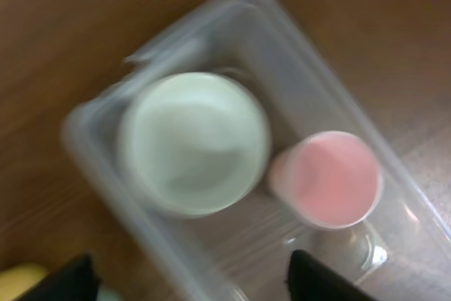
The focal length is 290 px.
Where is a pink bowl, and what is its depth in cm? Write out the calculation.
Location: (325, 176)
Edge pixels: (297, 145), (367, 215)
Size in pixels = √((367 − 297)² + (215 − 145)²) = 99 px
Physical size ≈ 7.7 cm
Depth = focal length × physical size / size in pixels = 290 × 7.7 / 99 = 22.6 cm
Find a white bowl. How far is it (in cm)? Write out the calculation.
Location: (195, 142)
Edge pixels: (139, 94), (250, 189)
Size in pixels = √((250 − 139)² + (189 − 94)²) = 146 px
Physical size ≈ 12.1 cm
Depth = focal length × physical size / size in pixels = 290 × 12.1 / 146 = 24.0 cm
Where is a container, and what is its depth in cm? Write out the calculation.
Location: (221, 252)
Edge pixels: (178, 289), (377, 132)
Size in pixels = √((377 − 178)² + (289 − 132)²) = 253 px
Physical size ≈ 27.7 cm
Depth = focal length × physical size / size in pixels = 290 × 27.7 / 253 = 31.8 cm
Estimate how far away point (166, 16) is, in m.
0.32
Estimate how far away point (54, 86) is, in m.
0.32
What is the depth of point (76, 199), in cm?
32.1
